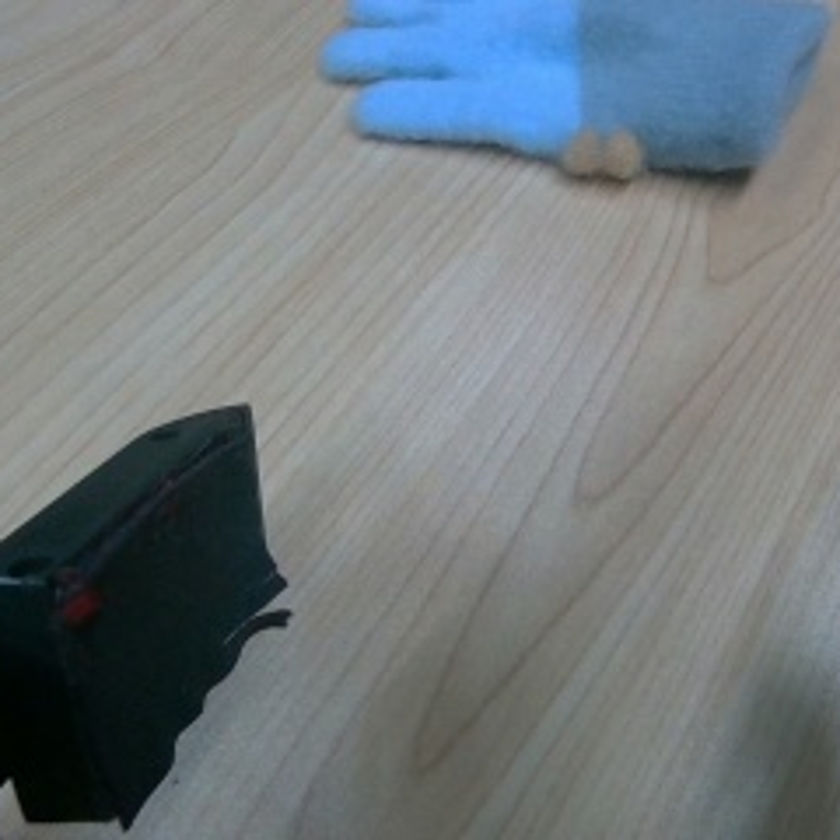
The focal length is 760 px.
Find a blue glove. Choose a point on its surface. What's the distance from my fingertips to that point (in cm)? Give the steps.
Where the fingertips would meet: at (593, 471), depth ≈ 11.4 cm
Blue glove: at (607, 85), depth ≈ 18.0 cm
Ahead = object depth - fingertip depth = 18.0 - 11.4 = 6.6 cm
Right of the fingertips ≈ 0.9 cm
Down from the fingertips ≈ -8.7 cm
Distance = sqrt(ahead^2 + right^2 + down^2) = sqrt(6.6^2 + 0.9^2 + (-8.7)^2) = 11.0 cm
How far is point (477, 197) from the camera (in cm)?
17.9
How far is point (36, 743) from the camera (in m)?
0.06
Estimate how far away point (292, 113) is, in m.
0.20
